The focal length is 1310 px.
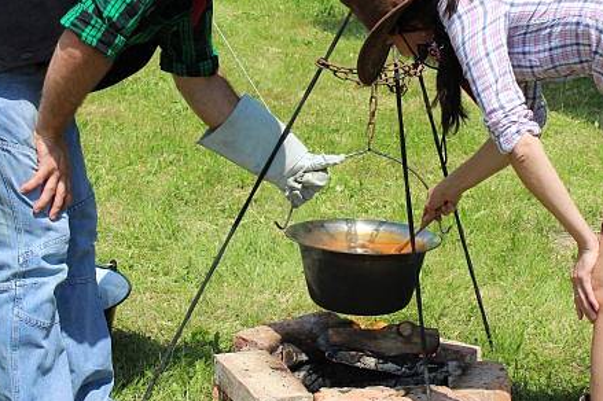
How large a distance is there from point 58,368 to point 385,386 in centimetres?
99

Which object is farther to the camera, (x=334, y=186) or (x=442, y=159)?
(x=334, y=186)

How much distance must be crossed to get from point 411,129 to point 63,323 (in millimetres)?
3622

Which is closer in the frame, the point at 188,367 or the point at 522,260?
the point at 188,367

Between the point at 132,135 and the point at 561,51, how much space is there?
401 cm

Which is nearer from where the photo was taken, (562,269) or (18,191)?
(18,191)

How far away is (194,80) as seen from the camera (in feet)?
12.8

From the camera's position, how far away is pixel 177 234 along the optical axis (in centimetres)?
566

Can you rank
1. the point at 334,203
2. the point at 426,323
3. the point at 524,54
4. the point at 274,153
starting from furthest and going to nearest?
1. the point at 334,203
2. the point at 426,323
3. the point at 274,153
4. the point at 524,54

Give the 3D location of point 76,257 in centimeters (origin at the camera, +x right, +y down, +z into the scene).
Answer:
(-66, 17, 387)

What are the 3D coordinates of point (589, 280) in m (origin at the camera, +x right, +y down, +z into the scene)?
(0.73, 0.20, 3.28)

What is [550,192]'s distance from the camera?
10.1 ft

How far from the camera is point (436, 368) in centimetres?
413

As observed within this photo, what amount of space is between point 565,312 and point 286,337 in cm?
114

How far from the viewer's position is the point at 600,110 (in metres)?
7.68

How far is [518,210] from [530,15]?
9.12 ft

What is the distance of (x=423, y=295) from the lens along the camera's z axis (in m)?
4.95

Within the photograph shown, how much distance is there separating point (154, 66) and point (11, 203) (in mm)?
5055

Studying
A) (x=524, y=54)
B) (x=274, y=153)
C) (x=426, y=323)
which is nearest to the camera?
(x=524, y=54)

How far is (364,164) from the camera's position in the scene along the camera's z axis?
656 centimetres

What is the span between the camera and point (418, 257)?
3.84 meters

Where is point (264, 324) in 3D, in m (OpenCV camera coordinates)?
(-0.13, 0.43, 4.57)

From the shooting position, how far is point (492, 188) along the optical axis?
6.20 m
